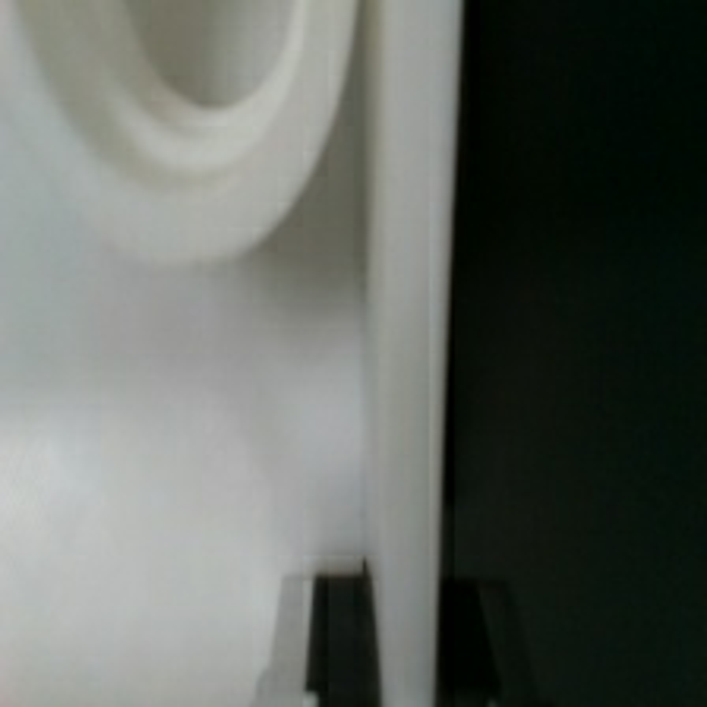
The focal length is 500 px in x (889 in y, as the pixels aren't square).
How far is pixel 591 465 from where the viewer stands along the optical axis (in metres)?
0.094

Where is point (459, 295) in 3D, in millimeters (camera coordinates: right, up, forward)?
(14, 4, 67)

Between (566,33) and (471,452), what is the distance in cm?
4.0

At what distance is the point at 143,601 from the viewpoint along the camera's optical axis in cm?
7.2

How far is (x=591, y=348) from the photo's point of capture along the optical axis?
87 mm

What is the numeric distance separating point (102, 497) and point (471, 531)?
0.201ft

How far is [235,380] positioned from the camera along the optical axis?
66 mm

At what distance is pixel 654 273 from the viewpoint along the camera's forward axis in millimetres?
86

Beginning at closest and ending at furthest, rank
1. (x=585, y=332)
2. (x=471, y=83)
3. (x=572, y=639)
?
1. (x=471, y=83)
2. (x=585, y=332)
3. (x=572, y=639)

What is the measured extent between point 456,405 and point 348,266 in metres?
0.022

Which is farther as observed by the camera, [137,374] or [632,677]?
[632,677]

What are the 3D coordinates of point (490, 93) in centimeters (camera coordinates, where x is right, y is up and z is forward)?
(1.6, 1.8, 6.2)

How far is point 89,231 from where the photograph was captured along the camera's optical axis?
6.0 cm

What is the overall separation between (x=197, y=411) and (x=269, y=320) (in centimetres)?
1.2

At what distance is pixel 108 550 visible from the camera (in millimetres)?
70

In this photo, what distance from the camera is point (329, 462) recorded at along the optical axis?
69 millimetres

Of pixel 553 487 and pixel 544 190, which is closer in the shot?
pixel 544 190

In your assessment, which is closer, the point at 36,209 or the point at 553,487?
the point at 36,209

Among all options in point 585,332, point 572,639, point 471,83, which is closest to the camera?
point 471,83

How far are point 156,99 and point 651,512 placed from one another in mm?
96

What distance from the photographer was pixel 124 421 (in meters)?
0.066

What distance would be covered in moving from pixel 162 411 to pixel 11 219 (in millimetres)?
23

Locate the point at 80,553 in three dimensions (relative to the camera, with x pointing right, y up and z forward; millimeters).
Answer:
(-39, -16, 69)
